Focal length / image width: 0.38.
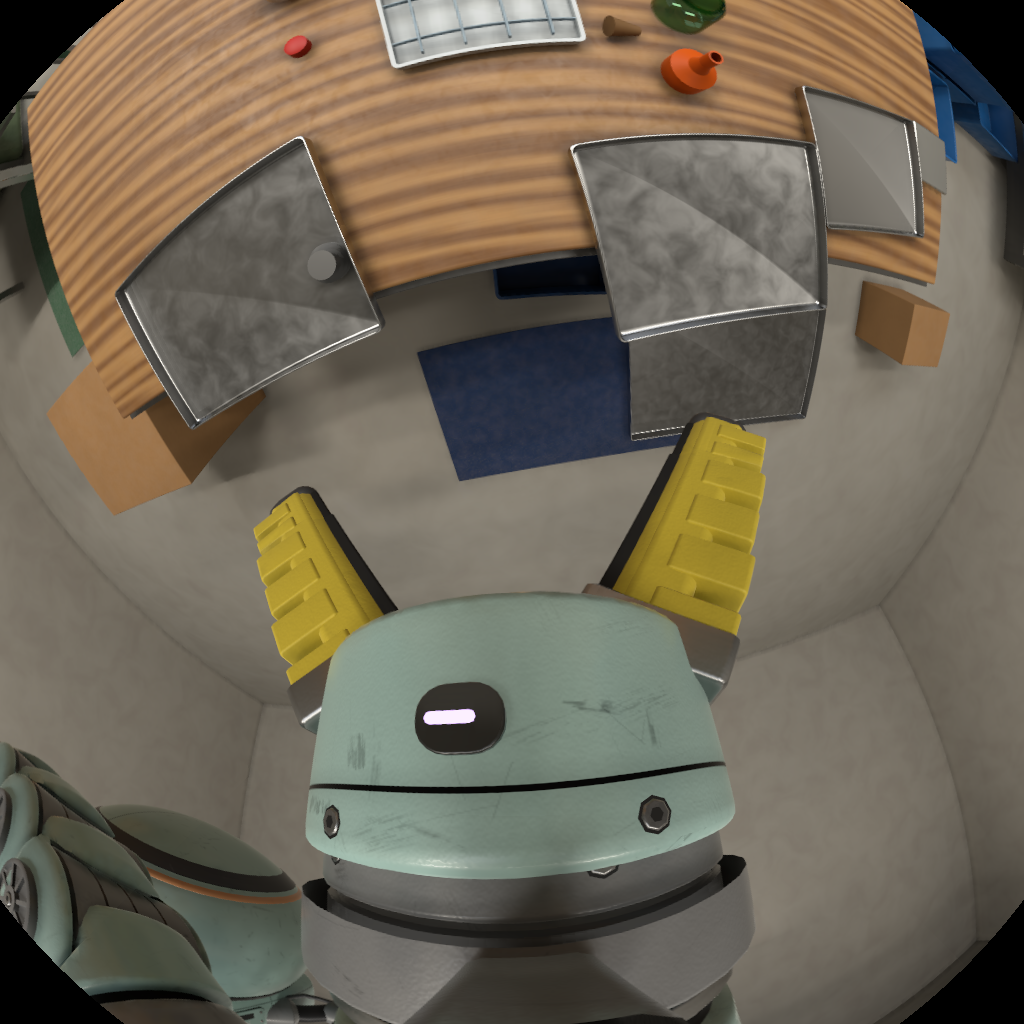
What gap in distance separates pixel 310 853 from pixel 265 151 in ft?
17.360

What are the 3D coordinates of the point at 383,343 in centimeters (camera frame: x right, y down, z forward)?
(-49.3, -64.6, 133.4)

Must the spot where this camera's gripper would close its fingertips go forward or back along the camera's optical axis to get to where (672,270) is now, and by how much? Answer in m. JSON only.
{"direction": "forward", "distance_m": 0.416}

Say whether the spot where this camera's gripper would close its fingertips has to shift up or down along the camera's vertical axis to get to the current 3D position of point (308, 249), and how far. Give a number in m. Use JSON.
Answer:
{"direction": "up", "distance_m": 0.425}

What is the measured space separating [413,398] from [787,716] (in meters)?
4.530

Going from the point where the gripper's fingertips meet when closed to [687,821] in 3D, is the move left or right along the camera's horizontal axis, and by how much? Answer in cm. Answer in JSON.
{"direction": "right", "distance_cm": 2.2}

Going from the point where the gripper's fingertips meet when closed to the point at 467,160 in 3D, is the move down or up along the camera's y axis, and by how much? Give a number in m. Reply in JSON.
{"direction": "up", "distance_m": 0.520}

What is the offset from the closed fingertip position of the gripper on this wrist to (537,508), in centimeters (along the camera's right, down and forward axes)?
(13.2, -1.0, 183.8)

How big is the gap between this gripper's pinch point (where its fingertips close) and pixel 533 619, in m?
0.077

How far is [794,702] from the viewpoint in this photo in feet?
10.100

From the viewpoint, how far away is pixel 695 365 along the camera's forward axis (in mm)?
1428

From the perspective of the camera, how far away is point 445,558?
2182 mm

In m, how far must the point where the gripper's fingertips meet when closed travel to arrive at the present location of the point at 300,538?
0.061

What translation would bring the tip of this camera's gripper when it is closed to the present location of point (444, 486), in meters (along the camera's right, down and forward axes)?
(-0.319, -0.114, 1.711)

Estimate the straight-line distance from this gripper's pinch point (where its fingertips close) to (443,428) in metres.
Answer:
1.548

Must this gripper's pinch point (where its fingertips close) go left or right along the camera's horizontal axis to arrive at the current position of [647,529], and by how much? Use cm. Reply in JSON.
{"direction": "right", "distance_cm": 3.1}

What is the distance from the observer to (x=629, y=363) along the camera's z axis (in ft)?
4.541

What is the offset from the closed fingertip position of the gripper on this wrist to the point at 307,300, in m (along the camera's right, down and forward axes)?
(-0.350, -0.357, 0.417)

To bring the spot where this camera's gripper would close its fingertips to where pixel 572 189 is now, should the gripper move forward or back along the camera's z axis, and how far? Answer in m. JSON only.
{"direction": "forward", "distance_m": 0.330}

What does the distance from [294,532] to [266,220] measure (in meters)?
0.686
